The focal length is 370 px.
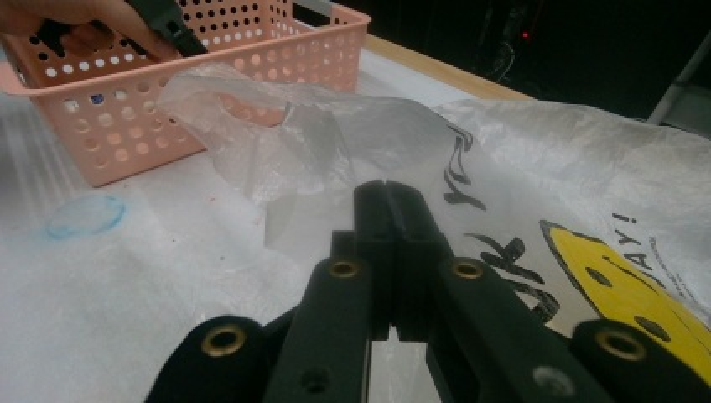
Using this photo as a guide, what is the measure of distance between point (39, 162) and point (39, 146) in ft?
0.080

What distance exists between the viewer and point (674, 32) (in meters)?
1.234

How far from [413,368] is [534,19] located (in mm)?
1999

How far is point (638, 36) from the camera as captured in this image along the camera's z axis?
1.338 meters

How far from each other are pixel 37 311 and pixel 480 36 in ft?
6.050

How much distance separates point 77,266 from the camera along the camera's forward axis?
224mm

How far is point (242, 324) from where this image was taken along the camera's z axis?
0.200ft

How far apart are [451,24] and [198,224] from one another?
5.366 ft

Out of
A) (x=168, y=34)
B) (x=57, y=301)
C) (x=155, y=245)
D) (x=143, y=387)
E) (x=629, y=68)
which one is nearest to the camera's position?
(x=143, y=387)

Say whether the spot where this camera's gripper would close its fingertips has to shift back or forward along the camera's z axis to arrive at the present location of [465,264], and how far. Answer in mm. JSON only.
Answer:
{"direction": "back", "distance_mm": 38}

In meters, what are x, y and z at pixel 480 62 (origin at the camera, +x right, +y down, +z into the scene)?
(0.617, -0.679, 1.789)

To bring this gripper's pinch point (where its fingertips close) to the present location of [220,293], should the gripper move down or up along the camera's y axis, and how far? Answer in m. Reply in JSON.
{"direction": "down", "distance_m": 0.048}

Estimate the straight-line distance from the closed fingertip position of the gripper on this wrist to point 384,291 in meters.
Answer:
0.034

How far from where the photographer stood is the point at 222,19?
1.509 feet

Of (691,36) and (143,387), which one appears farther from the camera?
(691,36)

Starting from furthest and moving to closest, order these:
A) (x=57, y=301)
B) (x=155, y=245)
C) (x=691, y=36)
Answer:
(x=691, y=36)
(x=155, y=245)
(x=57, y=301)

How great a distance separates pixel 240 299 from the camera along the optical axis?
212mm

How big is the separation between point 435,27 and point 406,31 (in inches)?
5.62

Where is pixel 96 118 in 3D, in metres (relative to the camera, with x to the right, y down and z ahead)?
(-0.177, -0.056, 0.247)

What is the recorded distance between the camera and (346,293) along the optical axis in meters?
0.066

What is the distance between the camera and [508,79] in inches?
74.50

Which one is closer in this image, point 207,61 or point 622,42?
point 207,61

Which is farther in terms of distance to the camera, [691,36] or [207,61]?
[691,36]

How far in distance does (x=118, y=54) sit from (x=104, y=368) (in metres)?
0.365

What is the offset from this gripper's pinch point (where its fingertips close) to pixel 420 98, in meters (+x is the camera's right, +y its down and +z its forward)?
(0.066, -0.125, 0.307)

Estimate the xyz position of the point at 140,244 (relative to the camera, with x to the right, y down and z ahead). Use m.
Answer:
(-0.142, 0.029, 0.239)

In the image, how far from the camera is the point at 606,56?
146.1 centimetres
